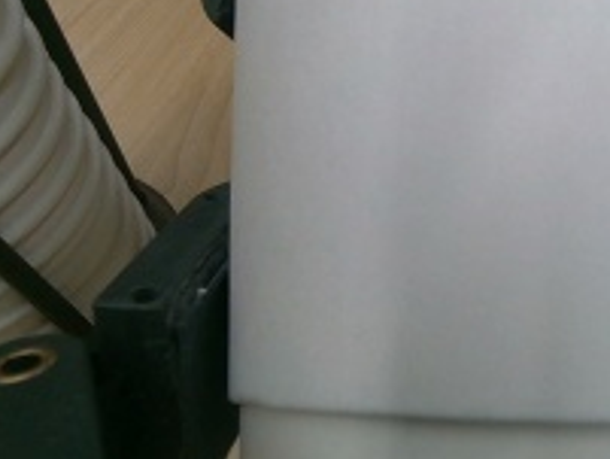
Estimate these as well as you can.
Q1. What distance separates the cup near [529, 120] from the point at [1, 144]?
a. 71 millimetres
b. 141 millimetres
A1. b

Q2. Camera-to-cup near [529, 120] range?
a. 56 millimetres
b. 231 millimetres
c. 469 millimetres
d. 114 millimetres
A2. a

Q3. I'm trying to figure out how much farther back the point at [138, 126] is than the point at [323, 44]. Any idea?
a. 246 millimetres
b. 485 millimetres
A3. a

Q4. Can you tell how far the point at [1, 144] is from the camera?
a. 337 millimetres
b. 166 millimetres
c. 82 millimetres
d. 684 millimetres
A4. b

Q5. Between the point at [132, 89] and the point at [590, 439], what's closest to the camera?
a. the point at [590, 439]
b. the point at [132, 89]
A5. a

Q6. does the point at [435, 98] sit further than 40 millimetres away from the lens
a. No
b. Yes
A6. b

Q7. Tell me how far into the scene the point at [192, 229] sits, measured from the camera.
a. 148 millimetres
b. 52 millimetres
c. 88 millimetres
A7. c

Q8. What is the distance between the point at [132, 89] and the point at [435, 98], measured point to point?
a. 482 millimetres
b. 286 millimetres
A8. b

